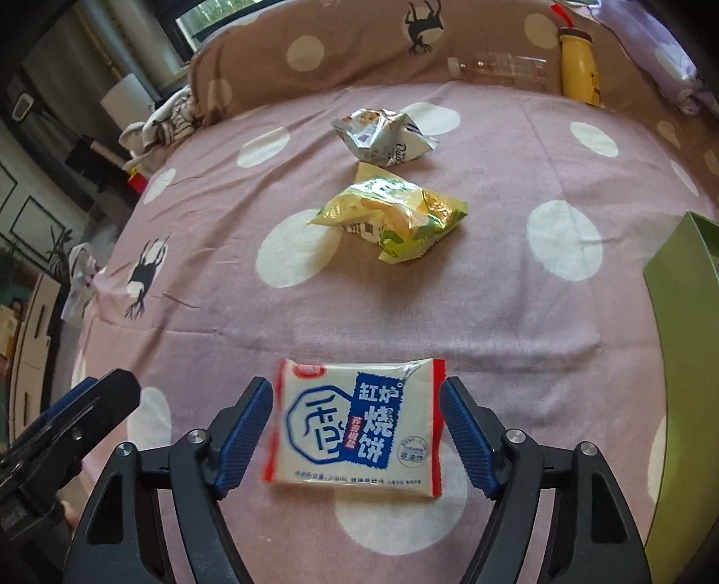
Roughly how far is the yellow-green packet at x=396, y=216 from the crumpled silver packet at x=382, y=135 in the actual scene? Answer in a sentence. The distance from the yellow-green packet at x=396, y=216 to the crumpled silver packet at x=382, y=135 is 8.6 centimeters.
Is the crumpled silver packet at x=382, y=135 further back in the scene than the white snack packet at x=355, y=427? yep
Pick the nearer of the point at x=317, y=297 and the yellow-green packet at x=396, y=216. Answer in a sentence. Of the point at x=317, y=297 and the yellow-green packet at x=396, y=216, the shallower in depth is the yellow-green packet at x=396, y=216.
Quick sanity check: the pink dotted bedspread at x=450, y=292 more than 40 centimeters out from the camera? nope
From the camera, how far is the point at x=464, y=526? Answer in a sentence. The distance between the camera and the point at x=464, y=526 comes out to 10.1 centimeters.
